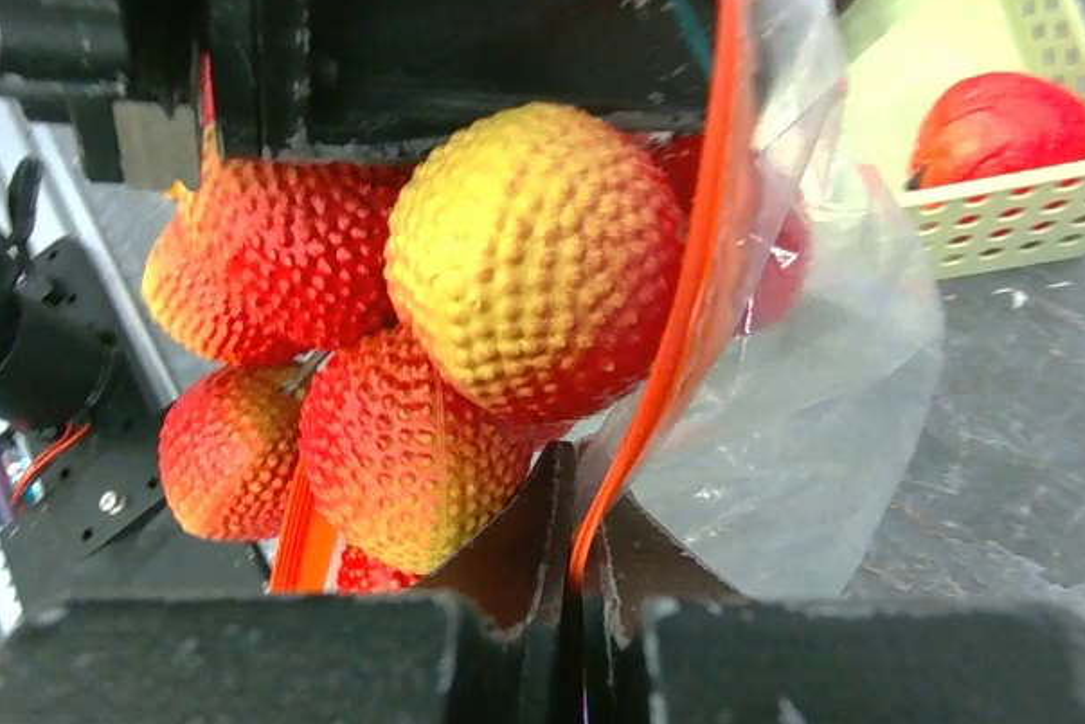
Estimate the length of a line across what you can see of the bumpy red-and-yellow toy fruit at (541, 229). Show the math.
Real size ≈ 4.0 cm
Edge pixels: (482, 406), (581, 111)
Size in the image = √((581 - 482)² + (406 - 111)²) = 311 px
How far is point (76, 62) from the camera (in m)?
0.068
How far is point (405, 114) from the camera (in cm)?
10.4
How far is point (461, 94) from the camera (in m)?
0.109
